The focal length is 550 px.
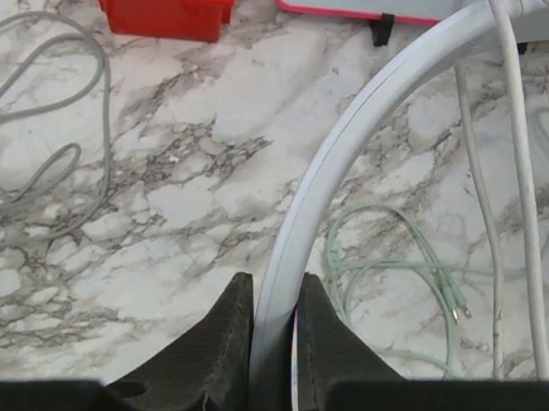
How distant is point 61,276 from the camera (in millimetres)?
463

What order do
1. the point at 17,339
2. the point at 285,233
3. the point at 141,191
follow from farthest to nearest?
the point at 141,191, the point at 17,339, the point at 285,233

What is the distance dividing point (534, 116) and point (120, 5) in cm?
43.0

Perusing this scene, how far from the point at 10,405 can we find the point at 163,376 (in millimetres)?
47

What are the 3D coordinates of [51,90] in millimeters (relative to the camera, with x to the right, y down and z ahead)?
(-200, -104, 504)

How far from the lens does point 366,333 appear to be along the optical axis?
487 millimetres

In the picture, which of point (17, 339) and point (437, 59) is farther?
point (17, 339)

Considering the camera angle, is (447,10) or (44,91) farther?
(447,10)

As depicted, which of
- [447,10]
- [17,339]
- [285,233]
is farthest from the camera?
[447,10]

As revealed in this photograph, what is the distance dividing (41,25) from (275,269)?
492 millimetres

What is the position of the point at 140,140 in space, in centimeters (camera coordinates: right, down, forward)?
(-12.0, -5.9, 50.4)

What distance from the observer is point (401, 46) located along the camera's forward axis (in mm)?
573

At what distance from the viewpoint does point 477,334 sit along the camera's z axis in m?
0.501

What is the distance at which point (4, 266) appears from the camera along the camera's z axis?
45.8 centimetres

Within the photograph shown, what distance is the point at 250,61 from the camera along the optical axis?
21.33 inches

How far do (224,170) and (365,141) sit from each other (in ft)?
1.288

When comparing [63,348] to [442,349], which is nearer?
[63,348]

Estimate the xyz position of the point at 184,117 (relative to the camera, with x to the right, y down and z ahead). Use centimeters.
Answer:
(-8.2, -8.2, 51.6)

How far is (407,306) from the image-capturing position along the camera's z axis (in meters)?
0.498

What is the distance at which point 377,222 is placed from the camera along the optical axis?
0.516m

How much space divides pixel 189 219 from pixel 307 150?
130mm

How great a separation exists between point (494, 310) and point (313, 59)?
303 millimetres

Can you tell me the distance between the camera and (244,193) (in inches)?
19.87
